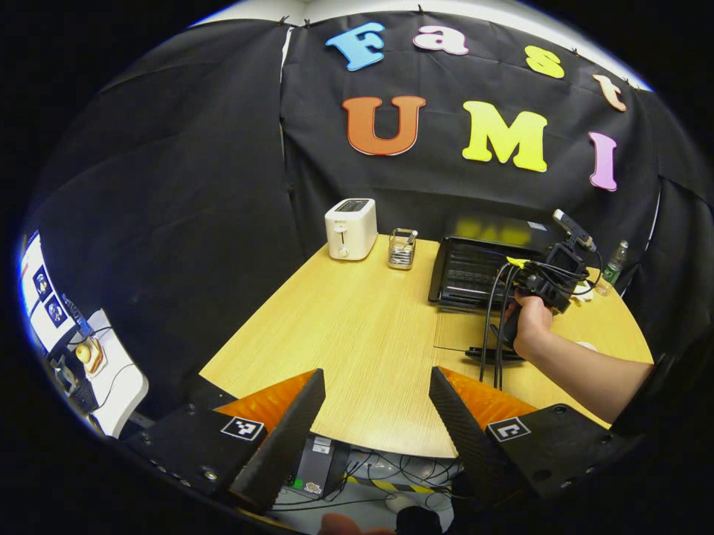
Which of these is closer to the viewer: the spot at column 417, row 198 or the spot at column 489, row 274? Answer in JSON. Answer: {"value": "spot at column 489, row 274"}
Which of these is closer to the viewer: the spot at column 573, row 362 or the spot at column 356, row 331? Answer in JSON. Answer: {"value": "spot at column 573, row 362"}
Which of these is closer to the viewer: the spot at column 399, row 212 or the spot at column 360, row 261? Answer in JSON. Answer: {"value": "spot at column 360, row 261"}
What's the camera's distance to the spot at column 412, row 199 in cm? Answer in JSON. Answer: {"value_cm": 81.2}
